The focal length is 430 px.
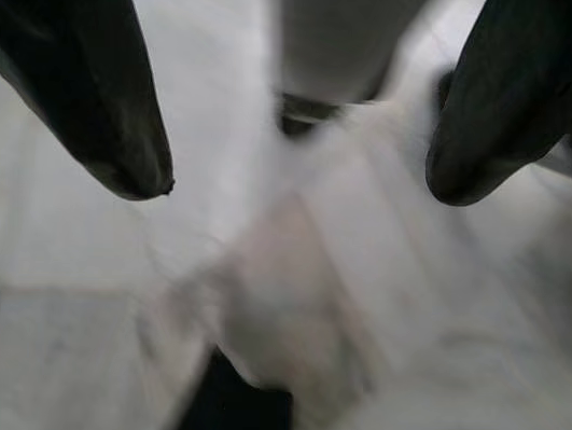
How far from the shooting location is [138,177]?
8.7cm

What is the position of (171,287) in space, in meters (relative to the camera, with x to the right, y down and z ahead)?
(-0.156, 0.099, 0.589)

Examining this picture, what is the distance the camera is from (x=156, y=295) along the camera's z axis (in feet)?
1.930

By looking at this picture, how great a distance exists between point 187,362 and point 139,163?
0.558 meters

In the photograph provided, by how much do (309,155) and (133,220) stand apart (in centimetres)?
25.6

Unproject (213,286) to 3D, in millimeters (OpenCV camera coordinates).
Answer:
(-99, 98, 591)

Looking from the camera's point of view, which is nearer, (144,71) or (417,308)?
(144,71)

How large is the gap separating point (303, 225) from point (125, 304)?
265 mm

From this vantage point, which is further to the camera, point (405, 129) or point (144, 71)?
point (405, 129)

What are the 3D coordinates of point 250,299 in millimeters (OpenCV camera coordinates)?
(-49, 116, 592)

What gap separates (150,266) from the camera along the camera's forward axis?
588 mm

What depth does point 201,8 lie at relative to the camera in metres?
0.584

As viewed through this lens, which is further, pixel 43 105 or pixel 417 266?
pixel 417 266

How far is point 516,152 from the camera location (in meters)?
0.074

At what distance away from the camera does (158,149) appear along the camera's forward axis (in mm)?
88

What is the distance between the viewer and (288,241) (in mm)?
593

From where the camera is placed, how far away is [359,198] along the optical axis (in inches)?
23.43

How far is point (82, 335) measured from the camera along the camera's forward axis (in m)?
0.585

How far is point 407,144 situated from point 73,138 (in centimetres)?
57.1

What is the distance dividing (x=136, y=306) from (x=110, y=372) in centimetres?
9.7

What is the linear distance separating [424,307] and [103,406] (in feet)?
1.528
